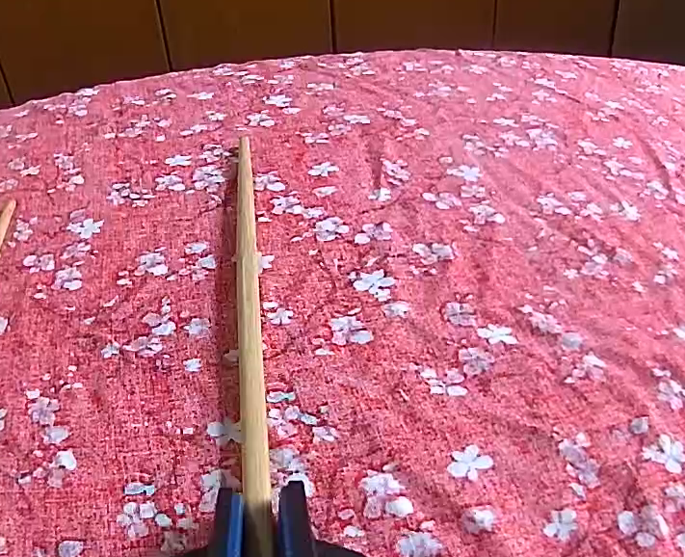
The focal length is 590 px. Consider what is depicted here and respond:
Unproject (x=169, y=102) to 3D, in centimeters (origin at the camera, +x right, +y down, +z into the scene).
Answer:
(-8.3, -8.9, 27.7)

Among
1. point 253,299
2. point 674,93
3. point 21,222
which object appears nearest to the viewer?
point 253,299

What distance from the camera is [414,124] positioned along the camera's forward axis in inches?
10.14

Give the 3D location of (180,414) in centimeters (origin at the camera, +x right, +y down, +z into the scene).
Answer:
(-4.1, 3.4, 14.5)

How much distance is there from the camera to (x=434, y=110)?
0.27 m

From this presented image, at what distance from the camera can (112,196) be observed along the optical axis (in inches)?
8.63

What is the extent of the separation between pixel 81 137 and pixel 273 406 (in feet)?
0.59

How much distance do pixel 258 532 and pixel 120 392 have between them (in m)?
0.06

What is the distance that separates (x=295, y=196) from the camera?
0.707ft

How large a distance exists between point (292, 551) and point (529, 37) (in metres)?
1.59

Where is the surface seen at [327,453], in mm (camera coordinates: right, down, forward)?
(-3, 41, 137)

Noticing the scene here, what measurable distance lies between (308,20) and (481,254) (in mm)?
1245

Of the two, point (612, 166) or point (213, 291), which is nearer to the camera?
point (213, 291)

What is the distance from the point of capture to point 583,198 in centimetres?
22.1

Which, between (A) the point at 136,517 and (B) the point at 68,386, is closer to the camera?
(A) the point at 136,517

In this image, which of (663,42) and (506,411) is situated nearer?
(506,411)

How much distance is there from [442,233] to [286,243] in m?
0.05

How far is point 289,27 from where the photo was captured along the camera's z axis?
1285 mm

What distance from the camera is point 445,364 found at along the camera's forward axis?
159 mm

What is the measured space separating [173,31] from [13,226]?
1164mm

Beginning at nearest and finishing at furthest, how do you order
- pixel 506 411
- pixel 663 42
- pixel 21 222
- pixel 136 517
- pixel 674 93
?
1. pixel 136 517
2. pixel 506 411
3. pixel 21 222
4. pixel 674 93
5. pixel 663 42

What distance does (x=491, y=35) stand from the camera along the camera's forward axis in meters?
1.41

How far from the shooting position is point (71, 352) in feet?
0.52
